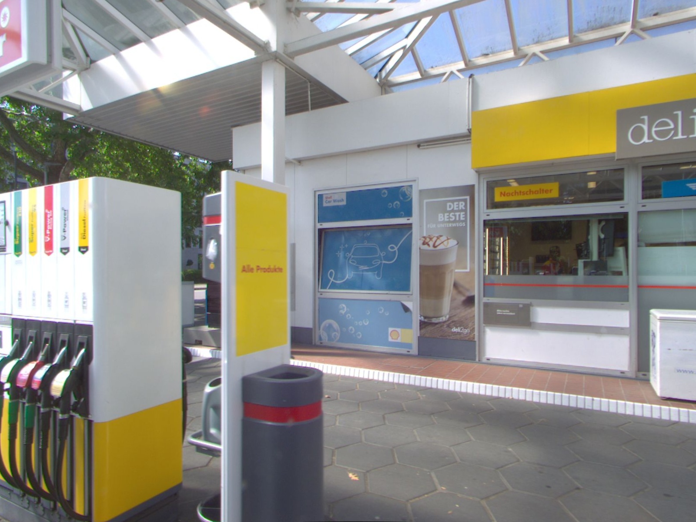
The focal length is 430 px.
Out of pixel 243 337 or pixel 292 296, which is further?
pixel 243 337

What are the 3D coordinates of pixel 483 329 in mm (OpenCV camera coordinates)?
(2053, 1002, 6436)

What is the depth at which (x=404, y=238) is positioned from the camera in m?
7.22

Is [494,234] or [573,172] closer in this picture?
[573,172]

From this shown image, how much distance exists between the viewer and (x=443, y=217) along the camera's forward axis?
22.2ft

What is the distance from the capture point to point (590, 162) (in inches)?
226

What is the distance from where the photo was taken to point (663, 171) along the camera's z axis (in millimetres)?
6340

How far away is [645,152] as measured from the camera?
5.19 metres

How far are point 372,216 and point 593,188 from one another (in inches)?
160

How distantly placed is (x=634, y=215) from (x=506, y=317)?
2.07 m

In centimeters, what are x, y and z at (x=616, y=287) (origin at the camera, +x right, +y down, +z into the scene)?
(356, 34, 561)

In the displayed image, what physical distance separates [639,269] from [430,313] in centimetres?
287

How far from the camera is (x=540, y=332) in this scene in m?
6.04

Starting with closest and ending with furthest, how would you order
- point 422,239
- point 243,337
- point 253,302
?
point 422,239
point 243,337
point 253,302

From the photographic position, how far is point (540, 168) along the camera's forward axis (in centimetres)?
608

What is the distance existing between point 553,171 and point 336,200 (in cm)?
356

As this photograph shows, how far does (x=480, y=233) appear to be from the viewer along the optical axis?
651 centimetres

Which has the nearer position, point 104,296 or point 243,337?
point 104,296

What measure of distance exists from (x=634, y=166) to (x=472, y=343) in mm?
3170

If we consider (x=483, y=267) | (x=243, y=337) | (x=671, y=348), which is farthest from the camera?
(x=243, y=337)

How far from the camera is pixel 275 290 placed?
2006mm

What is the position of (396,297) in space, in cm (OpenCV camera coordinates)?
(81, 59, 716)

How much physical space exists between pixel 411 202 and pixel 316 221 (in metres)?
1.91
